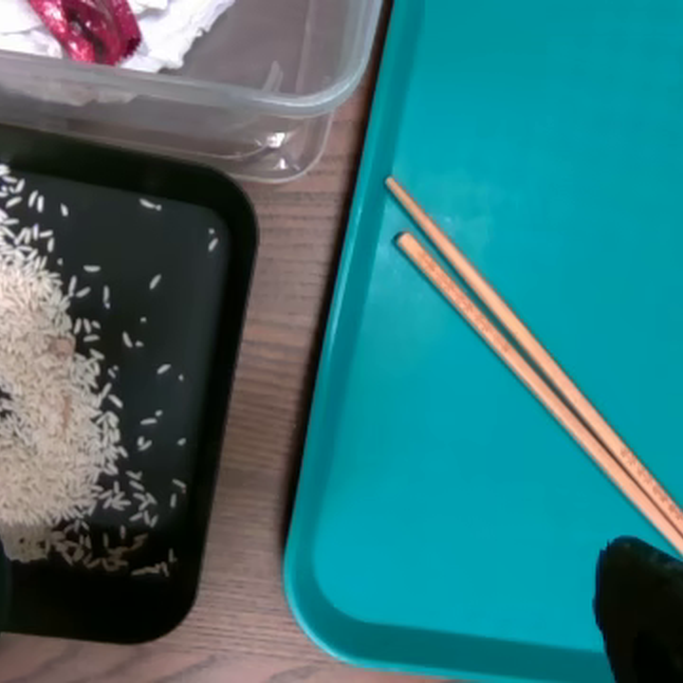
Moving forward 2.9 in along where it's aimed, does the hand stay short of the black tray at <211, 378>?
yes
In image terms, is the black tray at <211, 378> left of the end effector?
yes
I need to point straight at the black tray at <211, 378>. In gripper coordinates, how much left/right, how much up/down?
left: 1.6 in / down: 2.4 in
